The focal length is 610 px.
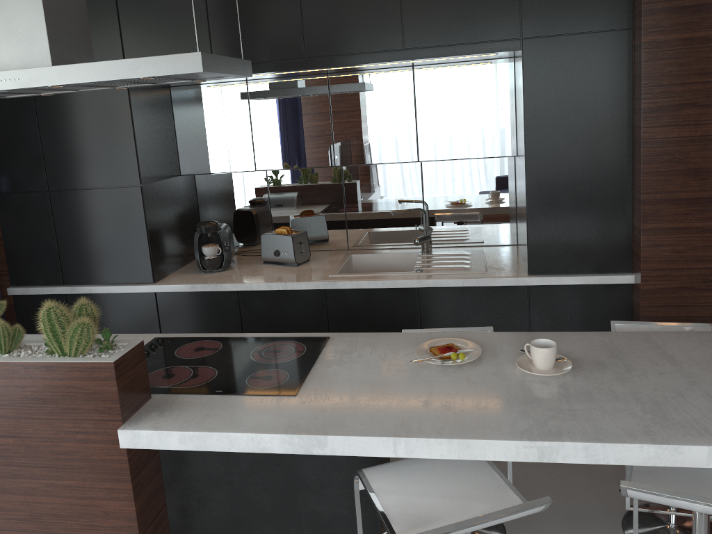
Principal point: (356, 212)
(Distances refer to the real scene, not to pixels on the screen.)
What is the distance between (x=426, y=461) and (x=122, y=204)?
2.37 m

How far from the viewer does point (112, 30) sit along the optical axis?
3256 millimetres

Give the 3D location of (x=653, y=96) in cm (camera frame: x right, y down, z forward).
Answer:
(132, -51, 272)

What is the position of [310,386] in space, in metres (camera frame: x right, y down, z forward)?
(-0.15, 0.58, 2.04)

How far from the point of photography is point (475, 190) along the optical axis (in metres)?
3.73

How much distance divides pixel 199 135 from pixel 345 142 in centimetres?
91

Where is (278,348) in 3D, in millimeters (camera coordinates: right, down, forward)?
(-300, 529, 2379)

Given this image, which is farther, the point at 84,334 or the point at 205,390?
the point at 205,390

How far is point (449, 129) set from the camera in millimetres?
3504

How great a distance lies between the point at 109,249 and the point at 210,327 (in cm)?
73

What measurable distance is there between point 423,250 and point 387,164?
1.90 feet

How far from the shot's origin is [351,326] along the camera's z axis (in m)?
3.31

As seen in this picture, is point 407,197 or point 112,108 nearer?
point 112,108

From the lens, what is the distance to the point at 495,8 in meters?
2.90

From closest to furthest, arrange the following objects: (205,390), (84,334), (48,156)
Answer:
(84,334), (205,390), (48,156)

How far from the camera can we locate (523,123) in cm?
301

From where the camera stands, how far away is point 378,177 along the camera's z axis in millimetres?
3827

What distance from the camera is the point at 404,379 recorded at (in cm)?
204

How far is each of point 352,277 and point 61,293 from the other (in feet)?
5.63

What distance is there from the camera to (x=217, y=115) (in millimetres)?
3735

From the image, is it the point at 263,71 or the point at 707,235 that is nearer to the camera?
the point at 707,235

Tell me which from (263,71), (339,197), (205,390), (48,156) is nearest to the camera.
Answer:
(205,390)

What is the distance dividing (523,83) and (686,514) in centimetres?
188
